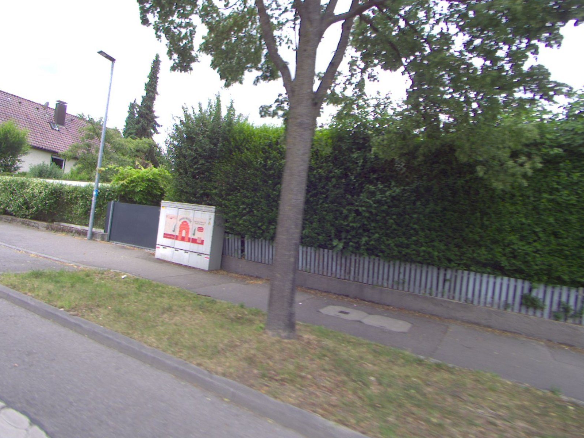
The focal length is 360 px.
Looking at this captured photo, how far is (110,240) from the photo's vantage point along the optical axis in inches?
478

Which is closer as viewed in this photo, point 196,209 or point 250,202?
point 250,202

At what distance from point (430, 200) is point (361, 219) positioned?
141cm

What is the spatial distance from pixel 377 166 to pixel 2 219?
15.6 metres

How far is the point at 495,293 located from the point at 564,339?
1196mm

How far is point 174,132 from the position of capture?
9832mm

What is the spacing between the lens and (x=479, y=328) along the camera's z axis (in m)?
6.68

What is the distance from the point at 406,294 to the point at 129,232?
8.99 metres

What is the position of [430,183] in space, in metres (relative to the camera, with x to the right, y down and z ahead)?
(2.71, -0.68, 7.28)

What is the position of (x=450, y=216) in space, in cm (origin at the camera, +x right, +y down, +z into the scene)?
(298, -4, 697)

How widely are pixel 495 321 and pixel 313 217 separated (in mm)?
4030

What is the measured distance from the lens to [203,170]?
9620 millimetres

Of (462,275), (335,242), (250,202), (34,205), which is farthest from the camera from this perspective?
(34,205)

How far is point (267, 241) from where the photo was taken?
353 inches

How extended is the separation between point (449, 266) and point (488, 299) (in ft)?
2.84

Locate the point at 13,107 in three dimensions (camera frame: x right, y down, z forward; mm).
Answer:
(-23959, -9226, 30027)

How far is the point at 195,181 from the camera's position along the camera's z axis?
1010 cm

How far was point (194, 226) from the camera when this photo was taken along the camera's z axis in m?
9.48

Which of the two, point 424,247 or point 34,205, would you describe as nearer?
point 424,247

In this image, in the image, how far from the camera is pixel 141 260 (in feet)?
31.5

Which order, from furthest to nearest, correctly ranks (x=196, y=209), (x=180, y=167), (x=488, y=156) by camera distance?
(x=180, y=167), (x=196, y=209), (x=488, y=156)

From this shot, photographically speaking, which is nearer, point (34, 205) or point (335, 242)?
point (335, 242)

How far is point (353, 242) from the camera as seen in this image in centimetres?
800
